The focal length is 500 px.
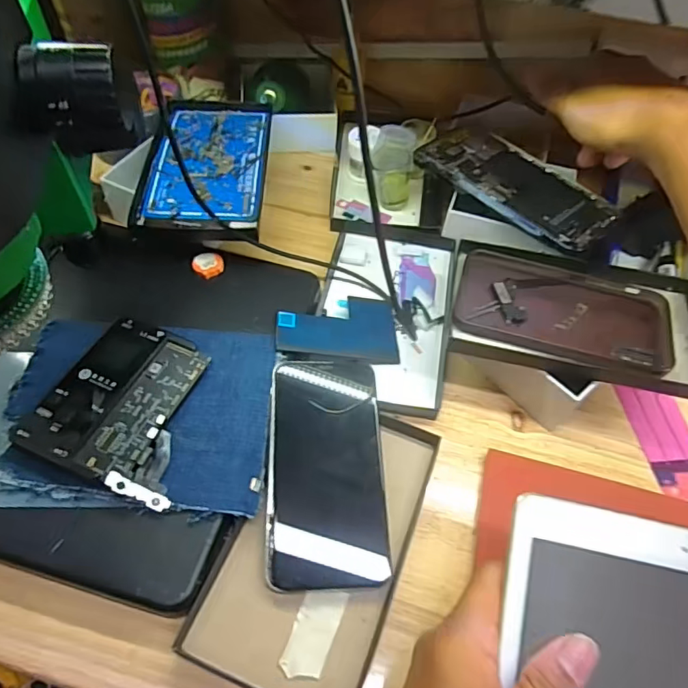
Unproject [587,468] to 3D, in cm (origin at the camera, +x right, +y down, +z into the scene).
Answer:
(16.8, 8.6, 34.8)

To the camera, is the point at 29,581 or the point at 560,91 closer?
the point at 29,581

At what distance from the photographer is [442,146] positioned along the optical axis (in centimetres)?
44.1

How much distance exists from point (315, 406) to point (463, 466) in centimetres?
11.0

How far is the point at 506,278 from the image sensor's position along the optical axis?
0.378 metres

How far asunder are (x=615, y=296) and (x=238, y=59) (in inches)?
17.18

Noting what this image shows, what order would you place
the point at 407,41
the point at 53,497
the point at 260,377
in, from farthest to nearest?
the point at 407,41 > the point at 260,377 > the point at 53,497

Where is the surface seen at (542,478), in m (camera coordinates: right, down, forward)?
(0.135, 0.092, 0.343)

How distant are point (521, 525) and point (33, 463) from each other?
27.6 centimetres

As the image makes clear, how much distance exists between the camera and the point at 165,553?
280 millimetres

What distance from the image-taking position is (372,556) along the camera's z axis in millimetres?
296

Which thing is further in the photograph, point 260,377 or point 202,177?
point 202,177

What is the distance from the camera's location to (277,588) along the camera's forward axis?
0.286 metres

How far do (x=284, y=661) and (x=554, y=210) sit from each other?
365 mm

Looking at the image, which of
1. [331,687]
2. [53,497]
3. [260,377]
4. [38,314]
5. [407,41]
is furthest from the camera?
[407,41]

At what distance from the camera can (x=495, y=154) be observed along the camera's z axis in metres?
0.437

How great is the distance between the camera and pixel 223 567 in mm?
296

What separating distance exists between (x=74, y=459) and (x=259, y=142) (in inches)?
11.76

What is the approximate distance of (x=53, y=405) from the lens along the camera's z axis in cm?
31.0

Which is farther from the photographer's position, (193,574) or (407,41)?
(407,41)

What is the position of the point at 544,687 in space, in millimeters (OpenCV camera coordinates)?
(85, 146, 214)

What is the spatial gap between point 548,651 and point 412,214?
14.45 inches

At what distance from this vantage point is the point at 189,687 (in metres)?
0.265
